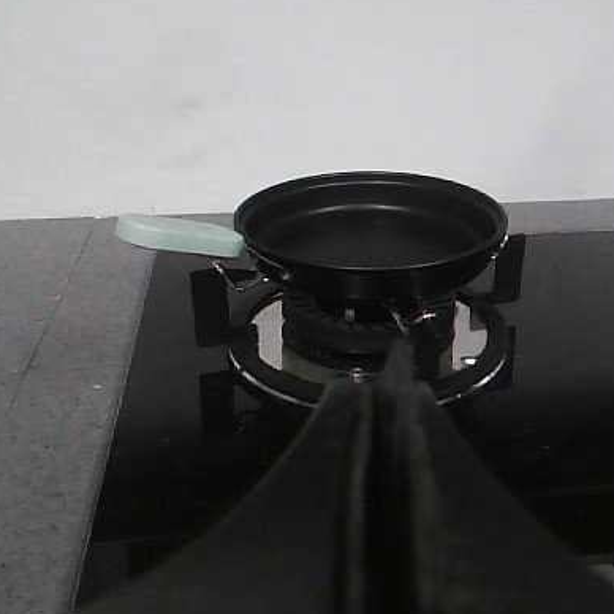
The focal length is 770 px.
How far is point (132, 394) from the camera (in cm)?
44.3
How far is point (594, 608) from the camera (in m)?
0.062
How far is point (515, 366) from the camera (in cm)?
48.1
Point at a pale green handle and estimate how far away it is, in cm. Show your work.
Pixel: (178, 233)
Opposite edges: (115, 227), (242, 244)
Span in pixels = √((242 − 115)² + (244 − 227)²) = 128 px
Real span ≈ 6.3 cm
Depth = focal length × real span / span in pixels = 770 × 6.3 / 128 = 37.9 cm
